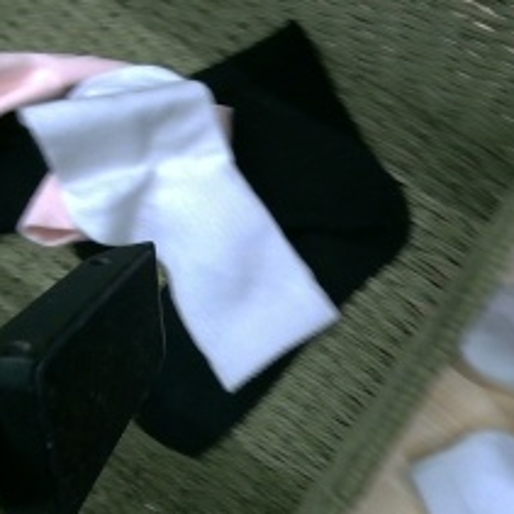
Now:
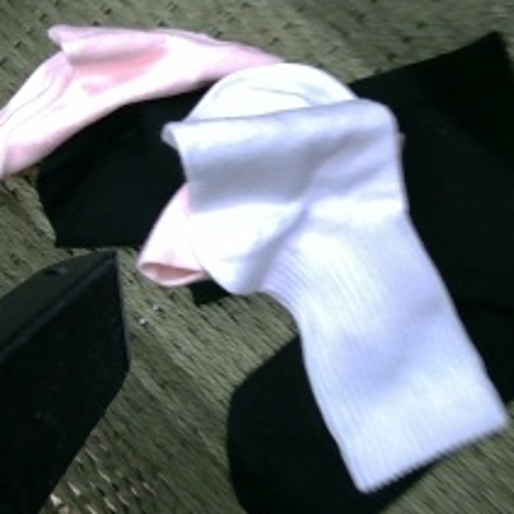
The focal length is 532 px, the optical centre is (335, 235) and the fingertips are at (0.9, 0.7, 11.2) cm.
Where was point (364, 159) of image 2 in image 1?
[190, 124]
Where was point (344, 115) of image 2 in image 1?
[166, 91]
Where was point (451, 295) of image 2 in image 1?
[278, 222]
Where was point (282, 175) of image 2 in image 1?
[123, 142]
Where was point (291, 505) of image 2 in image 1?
[176, 415]
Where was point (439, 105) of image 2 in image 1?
[259, 82]
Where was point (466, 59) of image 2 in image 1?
[274, 44]
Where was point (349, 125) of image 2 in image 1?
[169, 97]
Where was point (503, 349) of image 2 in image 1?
[332, 262]
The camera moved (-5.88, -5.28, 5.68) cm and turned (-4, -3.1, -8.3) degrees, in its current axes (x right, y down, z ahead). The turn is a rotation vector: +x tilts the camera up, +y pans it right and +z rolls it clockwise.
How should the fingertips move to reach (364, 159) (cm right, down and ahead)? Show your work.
Match in image 1: (190, 124)
Lens distortion: small
With the camera's turn undone = (190, 124) rotated by (4, 3.1, 8.3) degrees = (238, 68)
Disparity in x = 238 - 364 = -126 px
Pixels from centre = 238 - 335 = -97 px
Depth = (focal length · move right - pixels from centre · move ahead) / disparity = (532 · (-5.88) - (-97) · 5.68) / (-126) = (-3128.16 - (-550.96)) / (-126) = -2577.2 / (-126) = 20.5 cm
Right of the camera = (x - centre x) · depth / focal length = (364 - 335) · 20.5 / 532 = 1.1 cm
Down from the camera = (y - centre y) · depth / focal length = (159 - 235) · 20.5 / 532 = -2.9 cm
From the fingertips = (right, down, depth) - fingertips = (1.1, -2.9, 20.5) - (0.9, 0.7, 11.2) = (0.2, -3.6, 9.3) cm
Would the fingertips close on that exact spot? no
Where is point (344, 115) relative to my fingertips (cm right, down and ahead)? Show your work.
Match in image 1: (166, 91)
Lens distortion: small
With the camera's turn undone = (166, 91) rotated by (4, 3.1, 8.3) degrees = (219, 32)
Disparity in x = 219 - 344 = -125 px
Pixels from centre = 219 - 335 = -116 px
Depth = (focal length · move right - pixels from centre · move ahead) / disparity = (532 · (-5.88) - (-116) · 5.68) / (-125) = (-3128.16 - (-658.88)) / (-125) = -2469.28 / (-125) = 19.8 cm
Right of the camera = (x - centre x) · depth / focal length = (344 - 335) · 19.8 / 532 = 0.3 cm
Down from the camera = (y - centre y) · depth / focal length = (115 - 235) · 19.8 / 532 = -4.5 cm
From the fingertips = (right, down, depth) - fingertips = (0.3, -4.5, 19.8) - (0.9, 0.7, 11.2) = (-0.6, -5.2, 8.6) cm
Would the fingertips close on that exact spot? no
